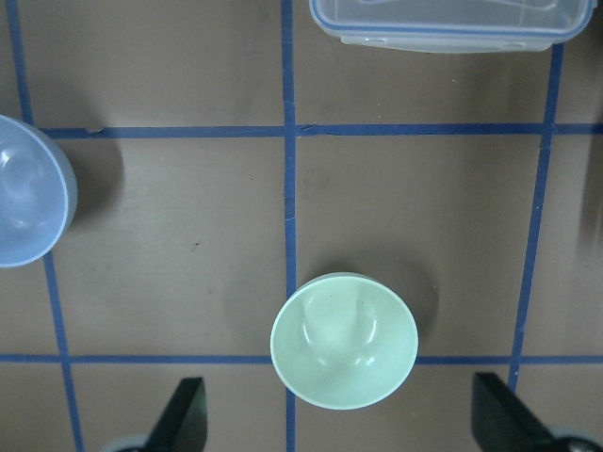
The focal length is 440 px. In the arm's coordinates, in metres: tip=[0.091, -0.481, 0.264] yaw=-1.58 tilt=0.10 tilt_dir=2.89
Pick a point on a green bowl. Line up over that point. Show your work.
Green bowl: at (344, 338)
Going straight down, the gripper lands at: (322, 227)
Offset right in the image: about 0.021 m
Offset up in the image: about -0.118 m
Image right, in the arm's axes = (cos(yaw), sin(yaw)) = (cos(-1.58), sin(-1.58)) = (-0.009, -1.000)
Image up, in the arm's axes = (-sin(yaw), cos(yaw)) = (1.000, -0.009)
Move = offset right * image right + offset up * image up = 0.021 * (-0.009, -1.000) + (-0.118) * (1.000, -0.009) = (-0.118, -0.020) m
New position = tip + move = (0.091, -0.481) + (-0.118, -0.020) = (-0.027, -0.501) m
Distance to move = sqrt((-0.118)^2 + (-0.020)^2) = 0.120 m
Lined up before the move (within 0.02 m)? 0.120 >= 0.02, so no
